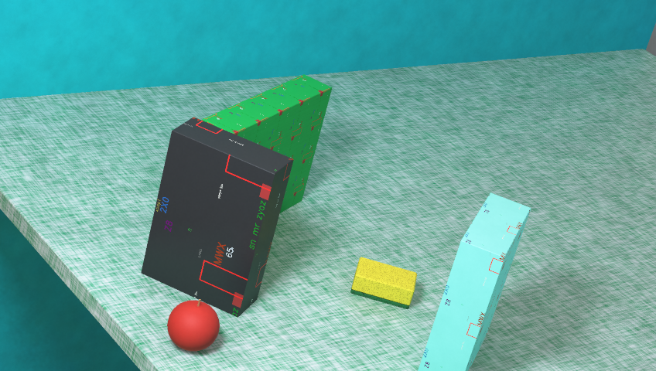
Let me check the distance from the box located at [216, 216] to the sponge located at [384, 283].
0.30m
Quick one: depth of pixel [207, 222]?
1.98m
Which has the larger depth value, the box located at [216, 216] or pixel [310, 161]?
pixel [310, 161]
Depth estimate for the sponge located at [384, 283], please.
2.14m
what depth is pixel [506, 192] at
2.58m
